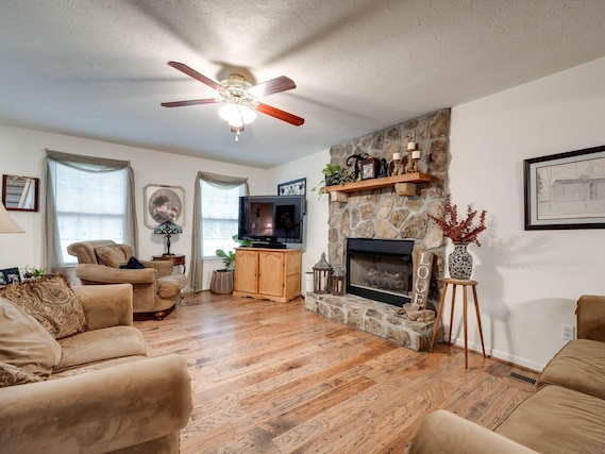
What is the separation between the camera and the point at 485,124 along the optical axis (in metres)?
2.47

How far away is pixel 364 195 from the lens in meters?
3.54

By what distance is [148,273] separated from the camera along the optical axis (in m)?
3.19

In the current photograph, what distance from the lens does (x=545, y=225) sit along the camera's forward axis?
210cm

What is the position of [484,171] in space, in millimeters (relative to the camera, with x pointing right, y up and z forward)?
(1682, 511, 2479)

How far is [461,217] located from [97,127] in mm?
4345

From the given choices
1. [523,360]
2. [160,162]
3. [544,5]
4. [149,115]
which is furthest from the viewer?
[160,162]

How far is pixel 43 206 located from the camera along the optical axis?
3.59 metres

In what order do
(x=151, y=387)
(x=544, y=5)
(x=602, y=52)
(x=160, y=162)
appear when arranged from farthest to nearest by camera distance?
1. (x=160, y=162)
2. (x=602, y=52)
3. (x=544, y=5)
4. (x=151, y=387)

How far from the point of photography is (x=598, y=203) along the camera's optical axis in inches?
74.1

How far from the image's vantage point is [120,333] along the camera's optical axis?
1669 millimetres

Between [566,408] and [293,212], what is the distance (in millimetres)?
3690

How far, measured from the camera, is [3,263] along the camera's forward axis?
3.40 m

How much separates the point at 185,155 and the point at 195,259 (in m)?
1.78

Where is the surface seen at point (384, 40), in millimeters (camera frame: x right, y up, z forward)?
(534, 1211, 1756)

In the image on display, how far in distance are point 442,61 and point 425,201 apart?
1.35m

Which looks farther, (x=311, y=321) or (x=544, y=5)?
(x=311, y=321)

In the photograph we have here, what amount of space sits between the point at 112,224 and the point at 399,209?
409cm

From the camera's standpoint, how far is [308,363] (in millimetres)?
2216

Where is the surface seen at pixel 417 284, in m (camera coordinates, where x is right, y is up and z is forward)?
(1.19, -0.59, 2.78)

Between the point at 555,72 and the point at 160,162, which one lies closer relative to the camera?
the point at 555,72

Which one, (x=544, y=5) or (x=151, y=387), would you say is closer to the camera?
(x=151, y=387)

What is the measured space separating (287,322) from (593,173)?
3003 millimetres
